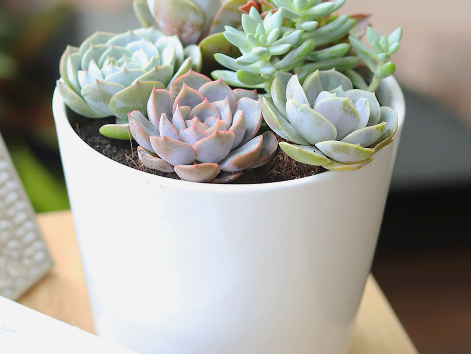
What would the echeveria rosette located at (202, 129) measure tip to tip in meters? Answer: Approx. 0.071 meters
Tell me how wide the pale blue succulent rosette located at (122, 73) is. (Unit: meters) Answer: Approx. 0.076 meters
What is the Euclidean distance between the succulent arrangement located at (253, 80) and the echeveria rosette located at (202, 129) in meters? Answer: Approx. 0.053 meters
Along the viewing direction, how far away is the succulent arrangement located at (253, 80) in meters? Answer: Approx. 0.519 meters
Work out how far the pale blue succulent rosette located at (122, 73) is from the camera's viewpoint. (Unit: meters) Answer: Approx. 0.519 meters
